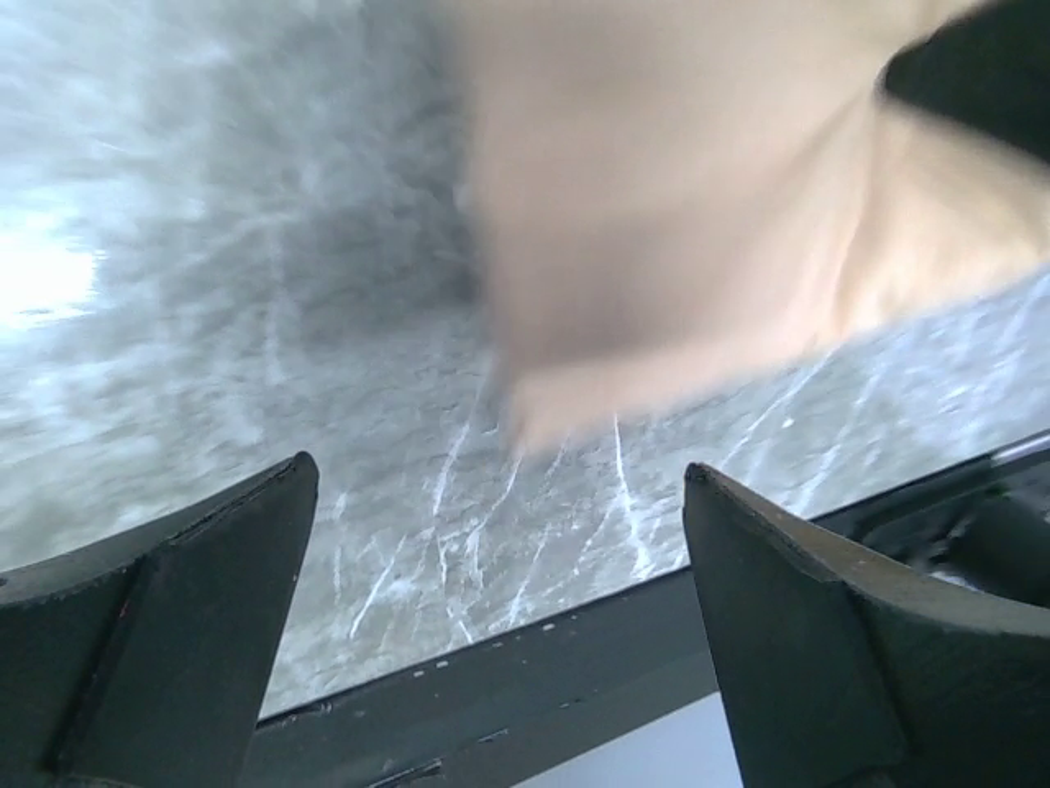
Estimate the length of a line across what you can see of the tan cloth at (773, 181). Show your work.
Physical size ≈ 16.2 cm
Opposite edges: (477, 226), (1006, 146)
Size in pixels = √((1006 − 477)² + (226 − 146)²) = 535 px
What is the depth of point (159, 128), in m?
0.16
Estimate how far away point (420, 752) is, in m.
0.31
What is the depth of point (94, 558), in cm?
8.6
